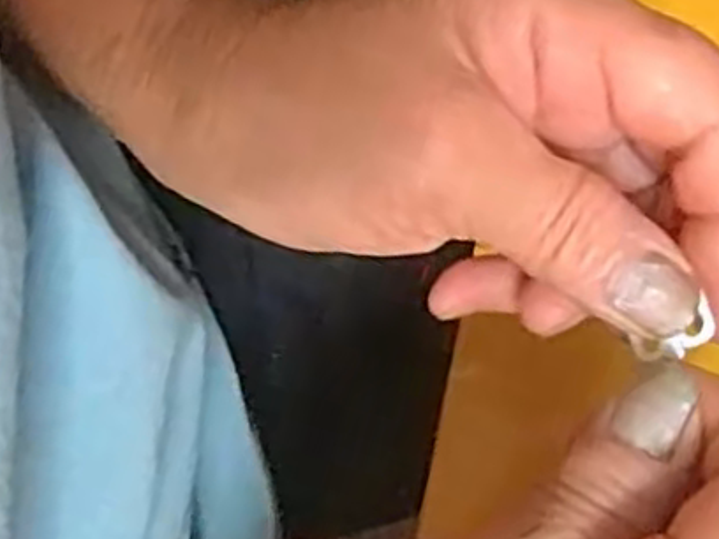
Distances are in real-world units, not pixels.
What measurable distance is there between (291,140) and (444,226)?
0.033 metres

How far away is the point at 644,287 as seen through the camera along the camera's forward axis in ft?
0.704

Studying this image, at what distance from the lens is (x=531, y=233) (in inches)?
8.27

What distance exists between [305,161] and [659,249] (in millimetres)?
72

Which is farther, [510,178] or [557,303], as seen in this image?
[557,303]

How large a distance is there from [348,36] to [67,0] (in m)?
0.070

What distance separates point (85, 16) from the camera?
23.7 centimetres

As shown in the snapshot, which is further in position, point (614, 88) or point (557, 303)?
point (557, 303)

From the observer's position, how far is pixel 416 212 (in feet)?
0.674

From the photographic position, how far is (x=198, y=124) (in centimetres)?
22.0

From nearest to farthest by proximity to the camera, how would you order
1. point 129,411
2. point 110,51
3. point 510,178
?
point 510,178 → point 110,51 → point 129,411

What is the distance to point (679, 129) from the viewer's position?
0.681 ft

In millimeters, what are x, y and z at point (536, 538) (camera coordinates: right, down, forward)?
(32, 49, 198)

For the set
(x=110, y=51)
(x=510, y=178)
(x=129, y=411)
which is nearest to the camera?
(x=510, y=178)

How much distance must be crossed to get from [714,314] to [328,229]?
7.9cm

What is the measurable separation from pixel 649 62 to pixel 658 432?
7.1 cm

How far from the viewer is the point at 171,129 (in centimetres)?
22.6

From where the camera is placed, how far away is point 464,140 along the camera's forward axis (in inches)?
7.84

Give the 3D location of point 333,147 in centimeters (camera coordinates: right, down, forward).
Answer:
(-0.5, -2.3, 20.3)

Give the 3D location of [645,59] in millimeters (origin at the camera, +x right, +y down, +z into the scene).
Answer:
(53, -39, 203)

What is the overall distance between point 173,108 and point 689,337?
0.114m

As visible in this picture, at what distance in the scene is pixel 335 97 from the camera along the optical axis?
0.672 ft
